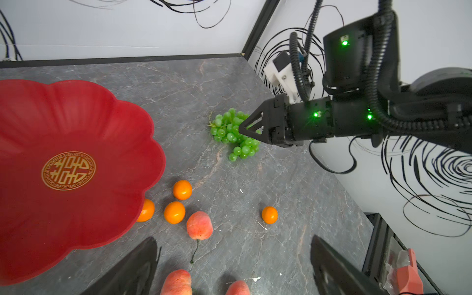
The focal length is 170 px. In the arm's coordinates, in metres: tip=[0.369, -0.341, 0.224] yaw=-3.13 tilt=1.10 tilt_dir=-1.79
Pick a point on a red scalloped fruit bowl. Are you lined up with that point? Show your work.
Red scalloped fruit bowl: at (82, 158)
Spot straight below the gripper: (175, 260)
Gap right in the image ≈ -0.168 m
Gap up in the image ≈ 0.127 m
Image right, in the arm's axes = (cos(yaw), sin(yaw)) = (cos(-3.13), sin(-3.13)) = (-1.000, -0.012)
Image up, in the arm's axes = (-sin(yaw), cos(yaw)) = (0.012, -1.000)
Move = gap right × image right + gap up × image up = -0.168 × (-1.000, -0.012) + 0.127 × (0.012, -1.000) = (0.170, -0.125) m
New position = tip + move = (0.369, -0.341) + (0.170, -0.125) = (0.539, -0.466) m
Distance to move = √(0.170² + (-0.125)²) = 0.211 m
Lined up (within 0.02 m)? 0.211 ≥ 0.02, so no
